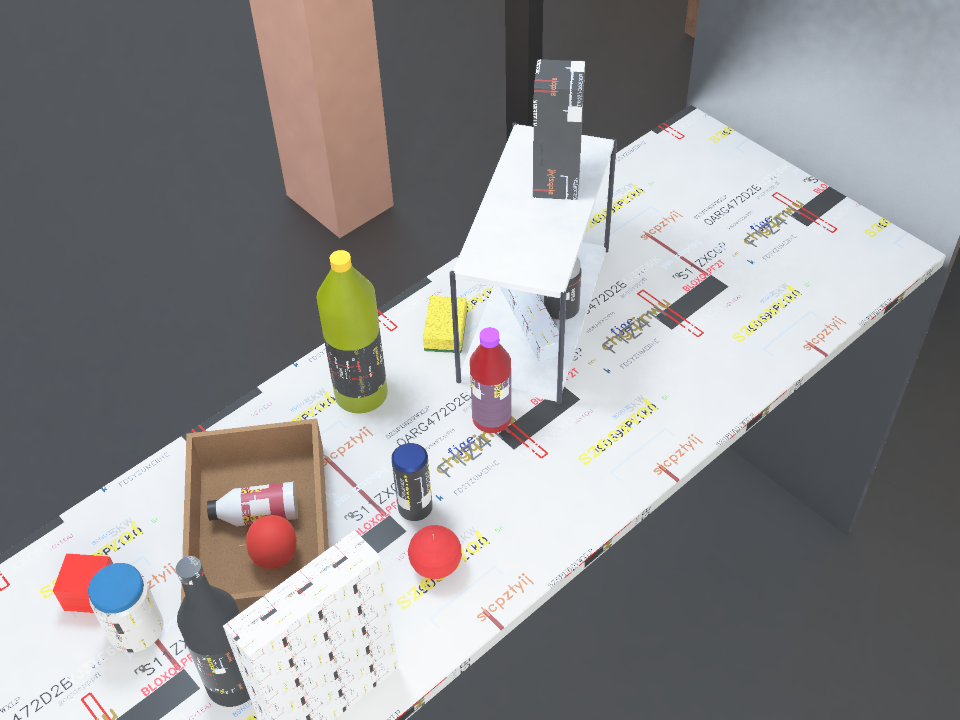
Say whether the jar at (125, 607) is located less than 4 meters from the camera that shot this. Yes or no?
yes

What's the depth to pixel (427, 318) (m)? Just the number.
2.06

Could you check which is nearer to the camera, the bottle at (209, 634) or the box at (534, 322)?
bottle

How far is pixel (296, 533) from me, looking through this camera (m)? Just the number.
1.83

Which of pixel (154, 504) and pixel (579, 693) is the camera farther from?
pixel (579, 693)

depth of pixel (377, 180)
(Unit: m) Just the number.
3.54

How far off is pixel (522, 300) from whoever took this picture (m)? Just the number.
2.07

